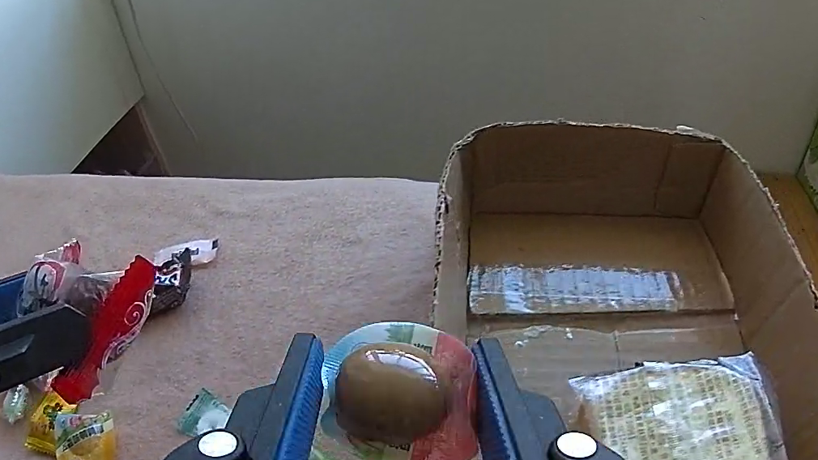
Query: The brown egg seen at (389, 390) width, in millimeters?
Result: 24 millimeters
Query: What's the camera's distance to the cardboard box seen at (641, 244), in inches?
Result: 10.6 inches
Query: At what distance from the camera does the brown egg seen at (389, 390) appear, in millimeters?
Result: 103 millimeters
